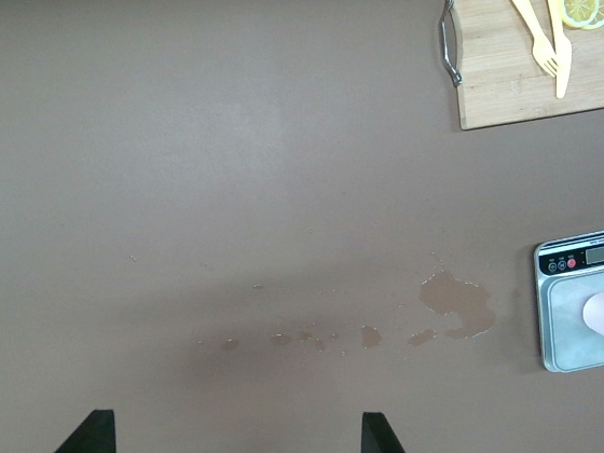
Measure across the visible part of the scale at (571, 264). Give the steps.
Physical span ≈ 20.0 cm
Edge pixels: (571, 237), (571, 371)
Span in the image = 371 − 237 = 134 px
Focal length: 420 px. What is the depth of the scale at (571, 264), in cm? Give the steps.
Depth = focal length × physical span / span in the image = 420 × 20.0 / 134 = 62.7 cm
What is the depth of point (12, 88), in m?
0.54
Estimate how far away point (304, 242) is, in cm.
59.7
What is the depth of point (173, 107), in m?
0.56
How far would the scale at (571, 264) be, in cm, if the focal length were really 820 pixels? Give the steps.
Depth = focal length × physical span / span in the image = 820 × 20.0 / 134 = 122.4 cm
